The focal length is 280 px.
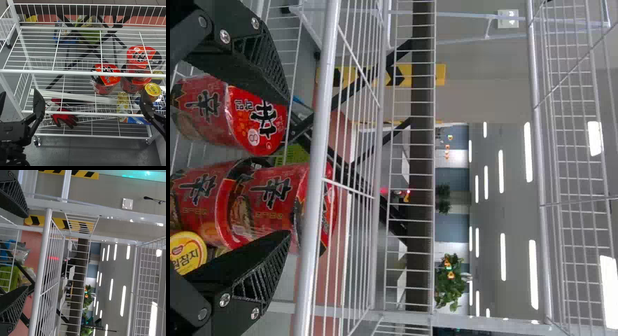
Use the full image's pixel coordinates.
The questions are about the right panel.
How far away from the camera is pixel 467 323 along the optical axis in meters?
0.42

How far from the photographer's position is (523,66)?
1524mm

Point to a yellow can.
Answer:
[187, 254]

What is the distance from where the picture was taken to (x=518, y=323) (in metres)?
0.41
